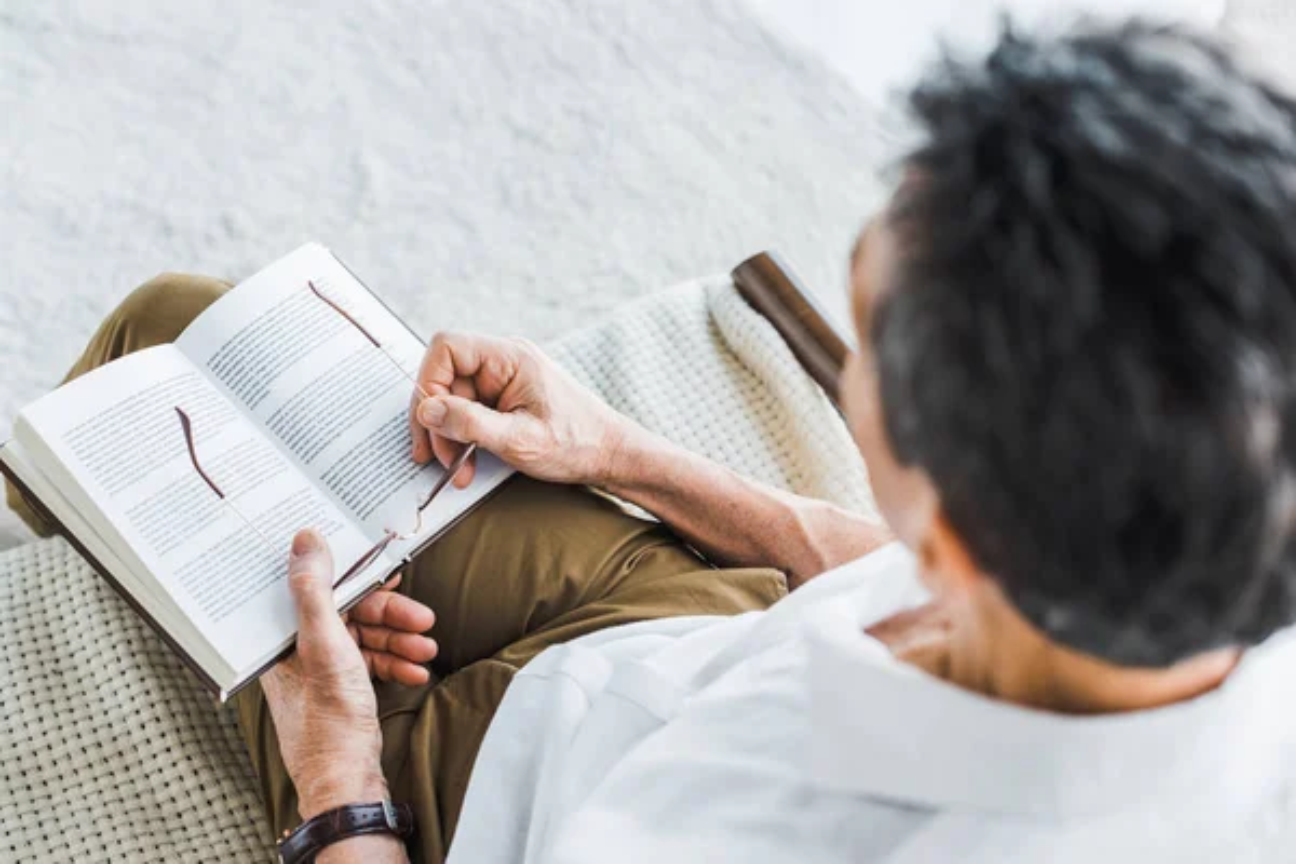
- From the wooden armrest trim at 793,318, how far is the book page at 182,502?
- 41.0 cm
- From the eyeglasses at 387,532, how far is the spot at 1169,322?
- 53.2 cm
- From the spot at 1256,471, how far is the spot at 1,690?
- 72.5 cm
